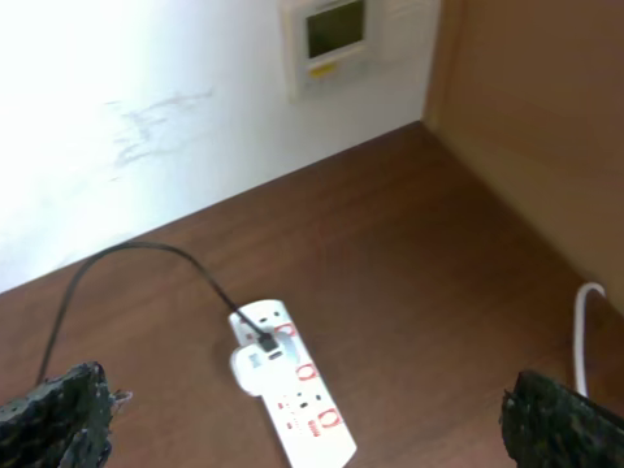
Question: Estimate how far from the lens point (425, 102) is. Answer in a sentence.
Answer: The depth is 71.1 centimetres.

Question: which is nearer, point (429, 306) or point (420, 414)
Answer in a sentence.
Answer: Point (420, 414) is closer to the camera.

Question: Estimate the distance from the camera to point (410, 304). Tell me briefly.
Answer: About 53.6 centimetres from the camera.

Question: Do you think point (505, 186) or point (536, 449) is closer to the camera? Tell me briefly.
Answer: Point (536, 449), it seems.

